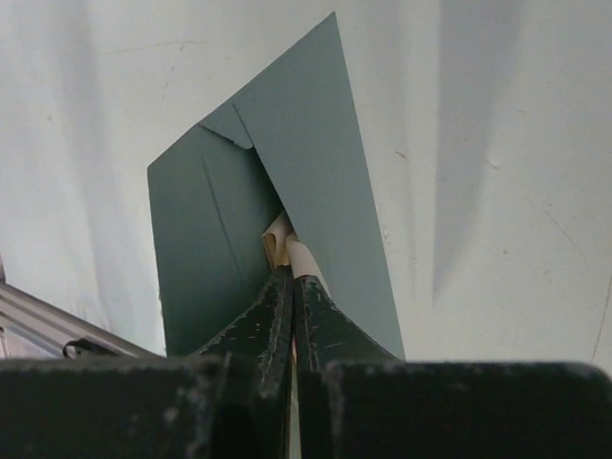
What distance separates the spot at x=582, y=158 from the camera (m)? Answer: It's roughly 0.248 m from the lens.
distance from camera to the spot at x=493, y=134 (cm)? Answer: It's roughly 26.7 cm from the lens.
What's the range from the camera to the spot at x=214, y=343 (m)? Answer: I'd estimate 0.088 m.
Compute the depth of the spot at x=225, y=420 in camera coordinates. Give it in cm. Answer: It's roughly 3.8 cm from the lens.
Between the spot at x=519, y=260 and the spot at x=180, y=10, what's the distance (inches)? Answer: That's roughly 11.6 in.
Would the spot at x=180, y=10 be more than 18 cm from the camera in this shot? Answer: Yes
